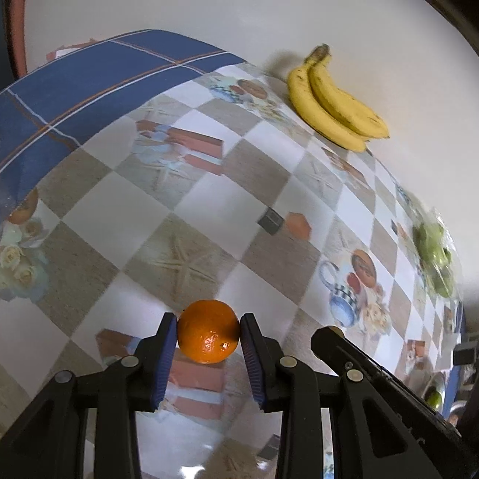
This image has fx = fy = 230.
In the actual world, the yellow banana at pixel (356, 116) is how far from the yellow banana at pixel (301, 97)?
3.6 inches
